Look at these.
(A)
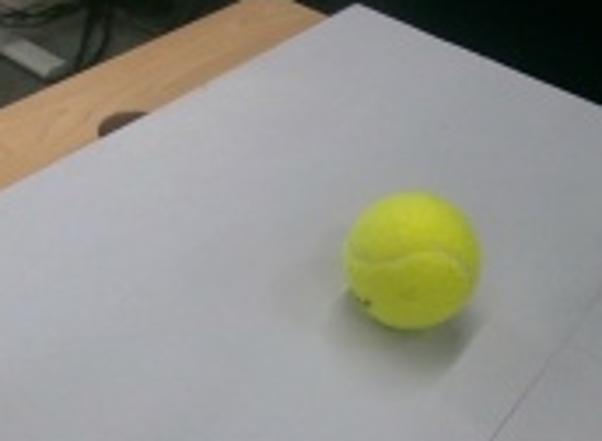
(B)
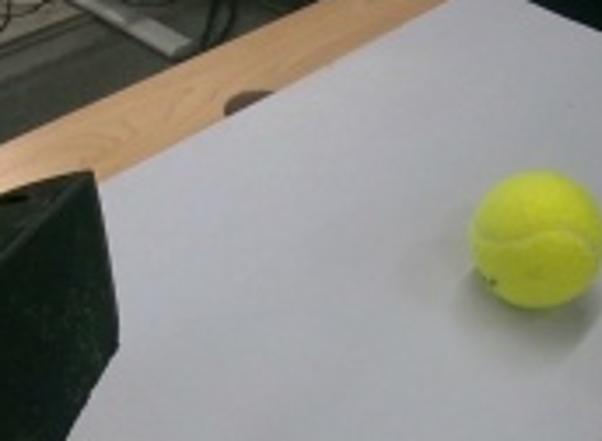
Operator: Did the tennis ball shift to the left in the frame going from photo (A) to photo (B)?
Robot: no
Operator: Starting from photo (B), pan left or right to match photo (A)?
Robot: right
